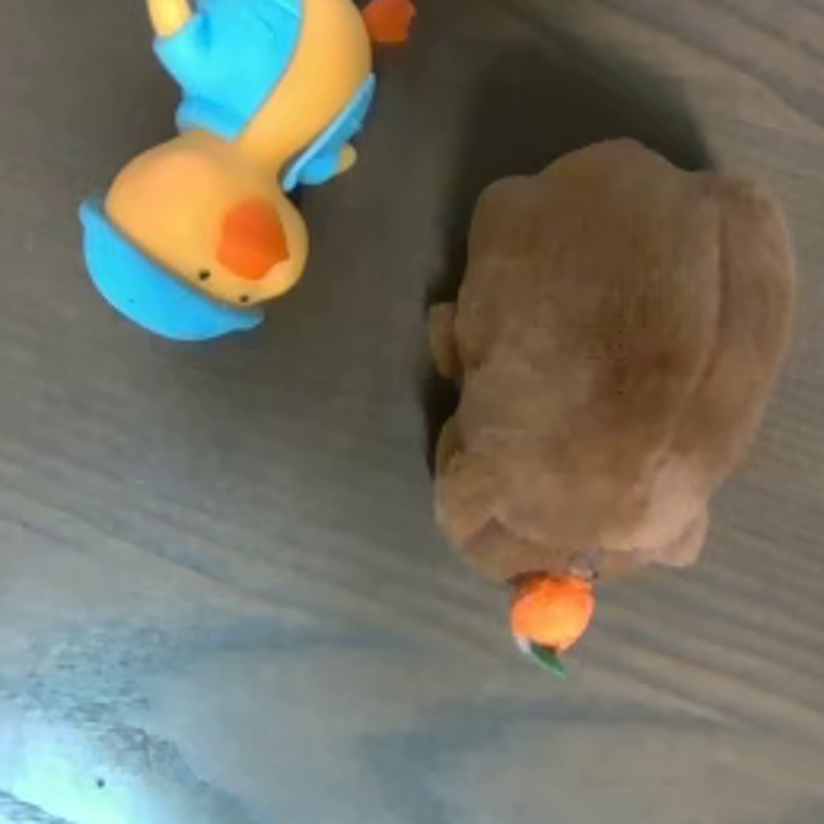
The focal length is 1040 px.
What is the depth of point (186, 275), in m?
0.25
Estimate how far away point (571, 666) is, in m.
0.31
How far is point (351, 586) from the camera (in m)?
0.30
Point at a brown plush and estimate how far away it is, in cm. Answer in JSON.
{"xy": [615, 345], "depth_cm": 22.5}
